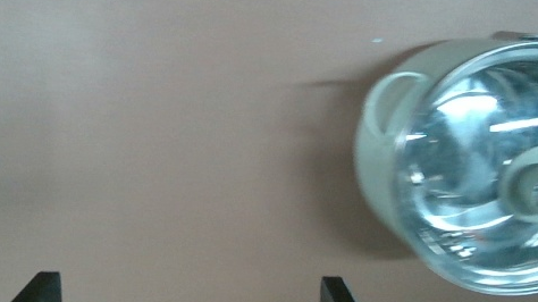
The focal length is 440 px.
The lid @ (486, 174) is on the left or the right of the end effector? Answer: right
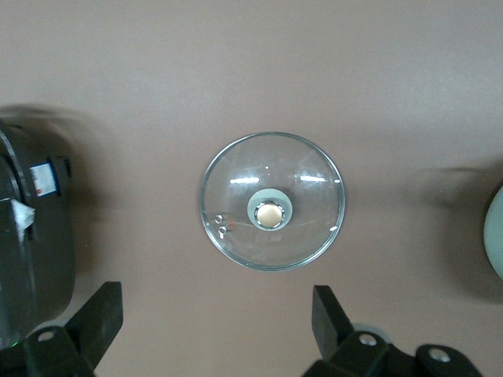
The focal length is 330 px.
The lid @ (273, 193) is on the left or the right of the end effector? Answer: right
